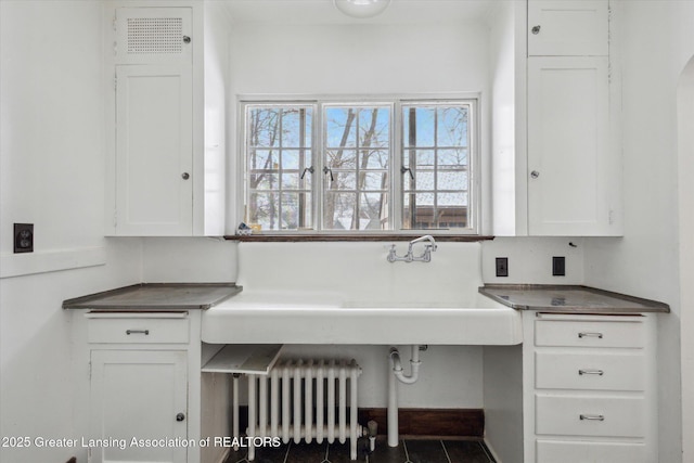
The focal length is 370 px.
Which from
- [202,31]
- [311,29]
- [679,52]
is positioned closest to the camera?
[679,52]

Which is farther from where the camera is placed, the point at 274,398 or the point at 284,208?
the point at 284,208

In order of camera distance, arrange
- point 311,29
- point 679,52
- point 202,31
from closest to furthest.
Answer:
point 679,52, point 202,31, point 311,29

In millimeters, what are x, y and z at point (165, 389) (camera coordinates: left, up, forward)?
(783, -683, 1585)

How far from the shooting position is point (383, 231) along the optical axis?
2232 mm

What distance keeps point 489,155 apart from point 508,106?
0.33 m

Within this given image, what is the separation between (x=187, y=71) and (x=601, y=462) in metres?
2.62

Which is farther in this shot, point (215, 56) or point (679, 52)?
point (215, 56)

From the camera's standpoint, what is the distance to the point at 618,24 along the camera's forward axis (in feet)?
6.01

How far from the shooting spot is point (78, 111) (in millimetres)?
1708

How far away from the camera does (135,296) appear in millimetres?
1796

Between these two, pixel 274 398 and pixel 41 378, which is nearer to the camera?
pixel 41 378

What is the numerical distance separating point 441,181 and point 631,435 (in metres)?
1.49

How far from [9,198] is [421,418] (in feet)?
7.28

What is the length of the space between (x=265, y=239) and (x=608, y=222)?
1801 millimetres

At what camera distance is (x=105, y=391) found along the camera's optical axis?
1.59 metres

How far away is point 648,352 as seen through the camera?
156cm

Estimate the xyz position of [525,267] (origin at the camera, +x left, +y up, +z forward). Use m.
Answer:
(-1.04, -0.21, 2.14)

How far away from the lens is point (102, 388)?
5.23 ft

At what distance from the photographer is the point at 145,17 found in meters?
1.88

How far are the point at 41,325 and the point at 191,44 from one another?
146cm

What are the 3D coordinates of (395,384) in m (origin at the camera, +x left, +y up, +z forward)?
(-0.26, -0.84, 2.01)

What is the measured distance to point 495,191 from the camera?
2115 mm
